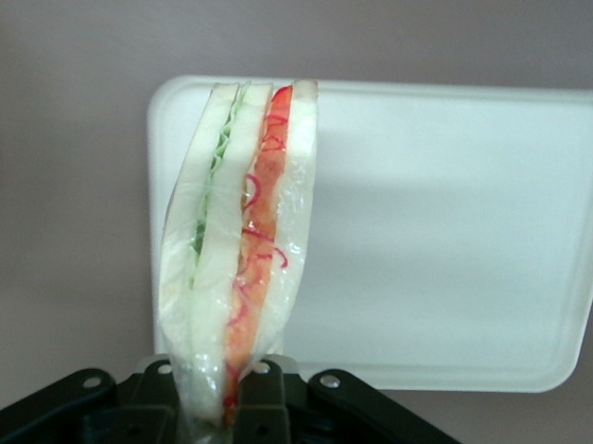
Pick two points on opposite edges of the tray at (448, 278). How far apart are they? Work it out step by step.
True size: about 27.6 cm
Edge pixels: (435, 389), (447, 86)
Size in the image = sqrt((447 - 435)^2 + (389 - 86)^2) = 303 px
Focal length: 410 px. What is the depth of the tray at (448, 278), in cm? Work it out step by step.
Distance = focal length * true size / size in the image = 410 * 27.6 / 303 = 37.3 cm
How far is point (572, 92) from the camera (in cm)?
32.6
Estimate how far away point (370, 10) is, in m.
0.311
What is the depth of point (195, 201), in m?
0.145
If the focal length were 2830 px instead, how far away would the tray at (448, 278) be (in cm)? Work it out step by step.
Distance = focal length * true size / size in the image = 2830 * 27.6 / 303 = 257.8 cm
